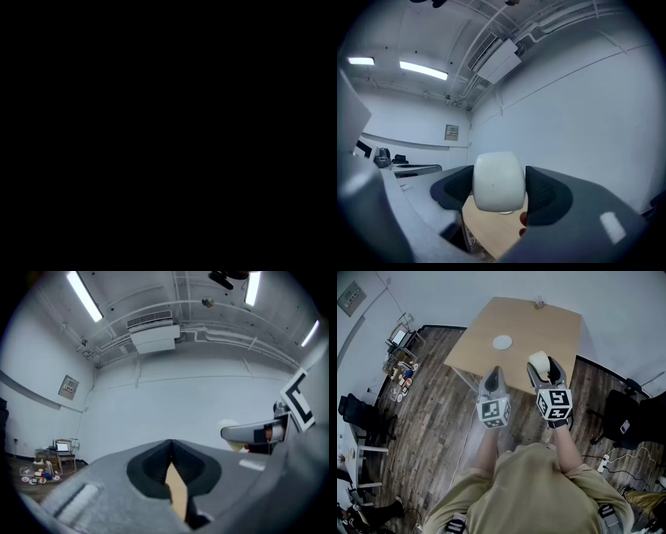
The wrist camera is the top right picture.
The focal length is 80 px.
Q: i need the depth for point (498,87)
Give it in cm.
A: 181.1
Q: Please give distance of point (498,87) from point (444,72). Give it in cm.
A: 124.3
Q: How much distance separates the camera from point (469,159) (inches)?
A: 91.7
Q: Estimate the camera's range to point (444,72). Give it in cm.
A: 105.8
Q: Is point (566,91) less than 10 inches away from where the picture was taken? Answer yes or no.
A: No
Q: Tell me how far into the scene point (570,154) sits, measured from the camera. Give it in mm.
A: 658
